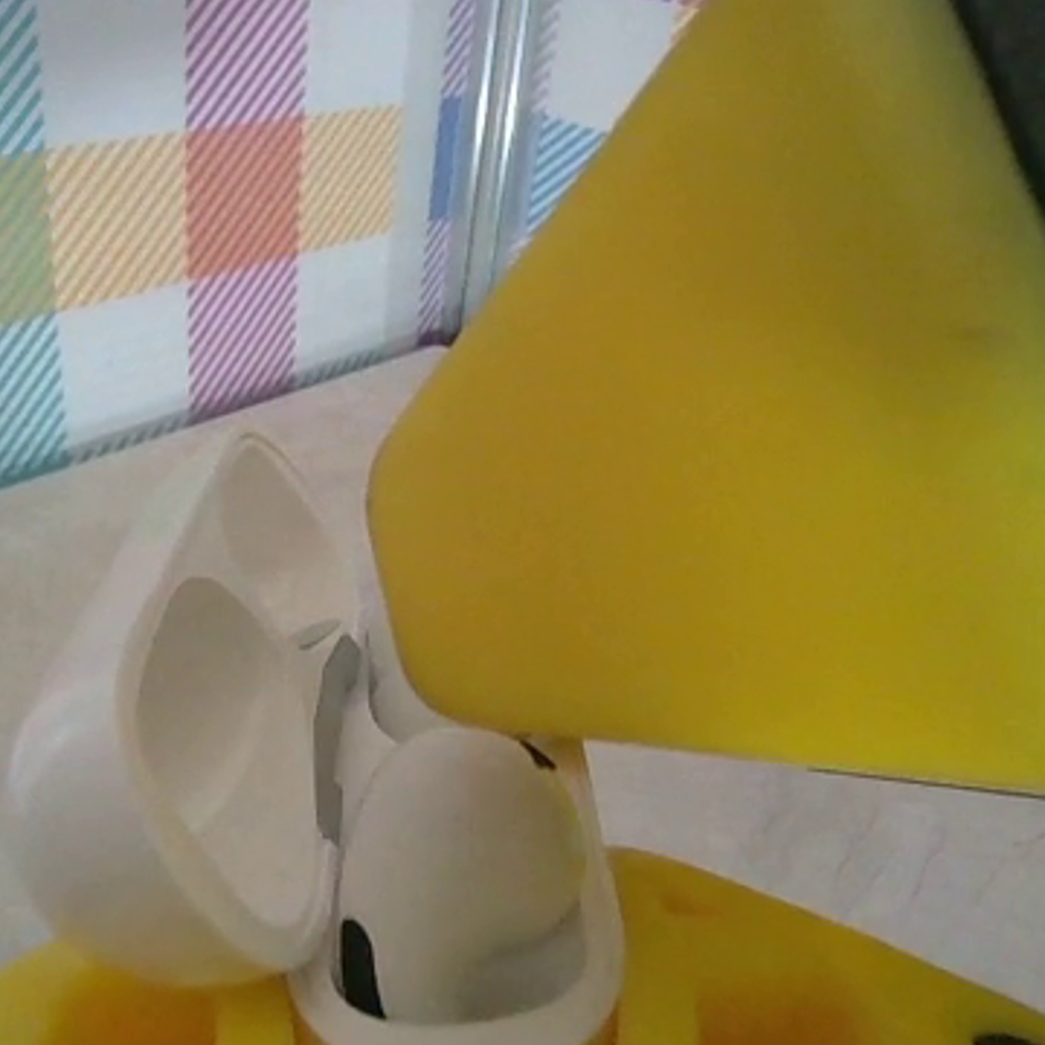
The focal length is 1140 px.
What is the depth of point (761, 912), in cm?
7.5
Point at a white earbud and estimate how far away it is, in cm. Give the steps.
Location: (465, 840)
Edges: (345, 863), (578, 894)
Span in pixels = sqrt((578 - 345)^2 + (894 - 863)^2) = 235 px
Real span: about 1.4 cm
Distance = focal length * real span / span in pixels = 1140 * 1.4 / 235 = 6.8 cm
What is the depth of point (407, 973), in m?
0.066
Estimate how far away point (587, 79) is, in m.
0.771
